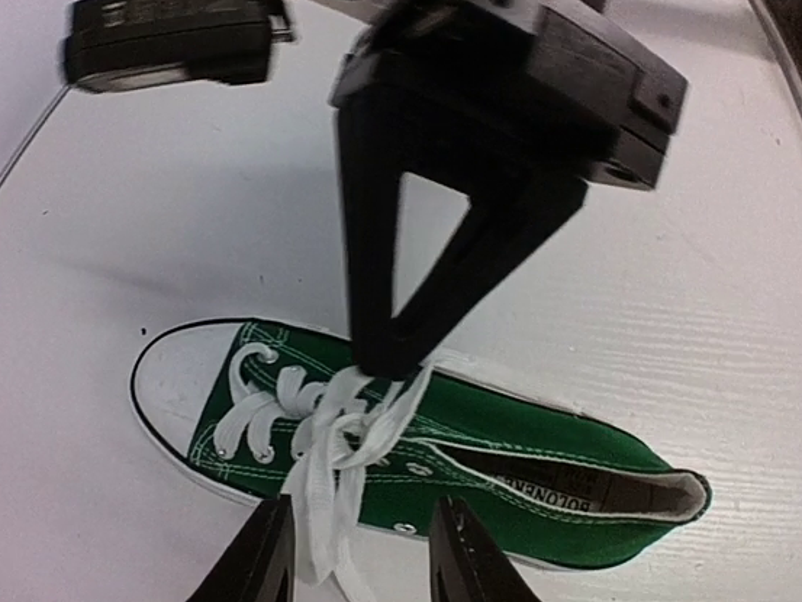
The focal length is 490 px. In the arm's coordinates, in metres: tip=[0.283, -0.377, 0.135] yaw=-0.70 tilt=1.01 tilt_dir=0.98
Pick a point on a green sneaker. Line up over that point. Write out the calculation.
Green sneaker: pixel (570, 492)
Spot straight below the gripper: (413, 525)
Offset right in the picture ~ 0.058 m
Offset up in the picture ~ 0.007 m
Picture right, in the arm's axes = (cos(yaw), sin(yaw)) = (cos(-0.70), sin(-0.70)) = (0.765, -0.644)
Picture up, in the arm's axes = (-sin(yaw), cos(yaw)) = (0.644, 0.765)
Move = offset right * picture right + offset up * picture up = 0.058 * (0.765, -0.644) + 0.007 * (0.644, 0.765) = (0.049, -0.032) m
New position = tip + move = (0.283, -0.377) + (0.049, -0.032) = (0.332, -0.409) m
Length of the move = sqrt(0.049**2 + (-0.032)**2) = 0.059 m
Lined up already (within 0.02 m)? 0.059 >= 0.02, so no
